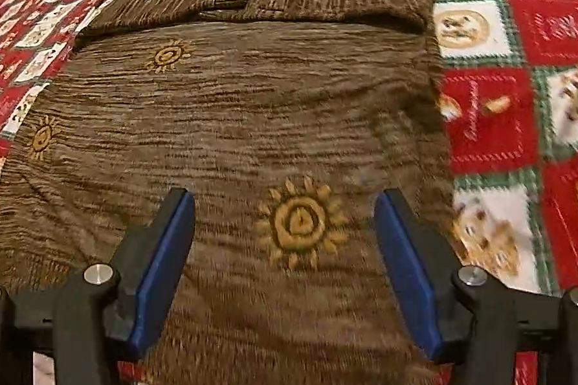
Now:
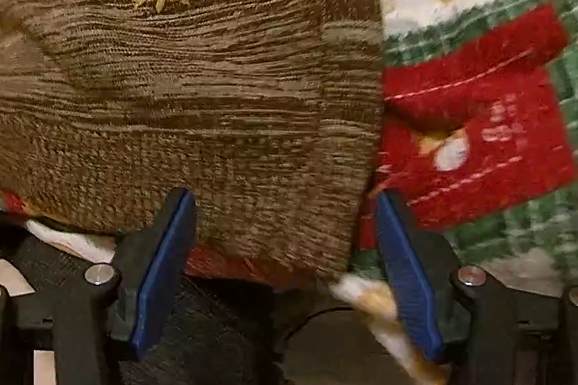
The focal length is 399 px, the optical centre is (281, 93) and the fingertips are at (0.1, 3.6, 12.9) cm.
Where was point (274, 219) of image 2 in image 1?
out of view
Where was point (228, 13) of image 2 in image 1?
[347, 283]
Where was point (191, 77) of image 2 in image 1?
[320, 329]
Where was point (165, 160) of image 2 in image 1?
[292, 376]
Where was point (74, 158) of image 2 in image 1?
[211, 362]
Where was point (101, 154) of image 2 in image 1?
[237, 364]
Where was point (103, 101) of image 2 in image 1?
[242, 328]
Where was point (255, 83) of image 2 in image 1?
[364, 337]
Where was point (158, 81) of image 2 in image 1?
[295, 328]
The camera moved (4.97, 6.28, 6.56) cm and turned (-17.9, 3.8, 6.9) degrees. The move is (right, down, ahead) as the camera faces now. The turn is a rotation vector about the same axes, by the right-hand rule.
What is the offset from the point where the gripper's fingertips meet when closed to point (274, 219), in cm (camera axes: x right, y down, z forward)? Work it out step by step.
Match in image 1: out of view, so can't triangulate
Estimated depth: about 12.2 cm
Right of the camera = (x - centre x) * depth / focal length = (274 - 281) * 12.2 / 399 = -0.2 cm
Down from the camera = (y - centre y) * depth / focal length = (219 - 93) * 12.2 / 399 = 3.9 cm
Offset = (right, down, depth) - fingertips = (-0.2, 3.9, 12.2) - (0.1, 3.6, 12.9) = (-0.3, 0.3, -0.7) cm
Between the fingers? yes
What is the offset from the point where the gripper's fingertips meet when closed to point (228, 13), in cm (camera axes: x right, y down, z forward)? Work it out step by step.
Match in image 1: (347, 283)
Lens distortion: too large to triangulate
Estimated depth: about 14.6 cm
Right of the camera = (x - centre x) * depth / focal length = (228 - 281) * 14.6 / 399 = -1.9 cm
Down from the camera = (y - centre y) * depth / focal length = (13 - 93) * 14.6 / 399 = -2.9 cm
Offset = (right, down, depth) - fingertips = (-1.9, -2.9, 14.6) - (0.1, 3.6, 12.9) = (-2.0, -6.5, 1.7) cm
Between the fingers? no
